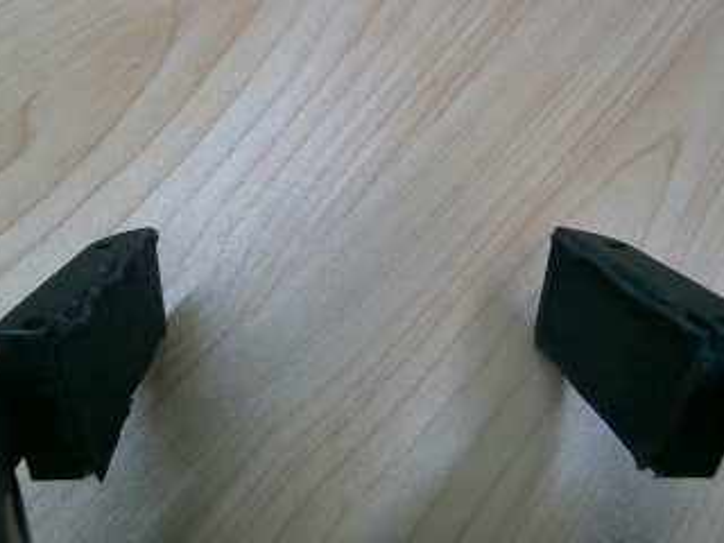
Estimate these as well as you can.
Pixel (668, 114) is at a depth of 133 millimeters.
Pixel (426, 35) is at a depth of 139 millimeters.
Pixel (417, 412) is at a depth of 96 millimeters.
